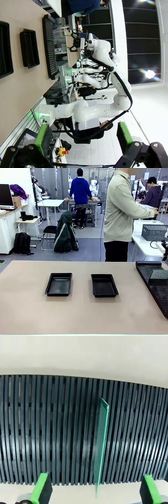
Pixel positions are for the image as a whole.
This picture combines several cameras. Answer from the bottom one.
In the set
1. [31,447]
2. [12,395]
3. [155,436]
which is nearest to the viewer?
[12,395]

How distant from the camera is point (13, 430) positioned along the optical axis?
9.31 inches

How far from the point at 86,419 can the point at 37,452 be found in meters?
0.090

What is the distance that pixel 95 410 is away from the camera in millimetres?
250

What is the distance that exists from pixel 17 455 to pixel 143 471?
22.3 cm

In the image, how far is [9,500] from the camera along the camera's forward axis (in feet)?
0.933

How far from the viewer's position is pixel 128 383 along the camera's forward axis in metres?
0.247

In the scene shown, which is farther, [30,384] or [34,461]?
[34,461]

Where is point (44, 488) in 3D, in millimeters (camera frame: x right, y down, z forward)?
(-30, 51, 116)

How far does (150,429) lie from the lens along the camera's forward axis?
267mm

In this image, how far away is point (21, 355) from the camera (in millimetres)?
233

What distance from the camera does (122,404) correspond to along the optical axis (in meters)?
0.250

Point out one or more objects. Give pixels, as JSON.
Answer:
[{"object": "board", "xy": [102, 441]}]

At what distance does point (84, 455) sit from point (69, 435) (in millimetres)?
42

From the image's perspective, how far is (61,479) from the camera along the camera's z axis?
27.4 cm

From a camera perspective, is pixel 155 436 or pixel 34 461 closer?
pixel 34 461

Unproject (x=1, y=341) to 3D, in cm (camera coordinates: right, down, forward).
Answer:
(-12.9, -12.4, 22.1)

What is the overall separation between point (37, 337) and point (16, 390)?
0.087m
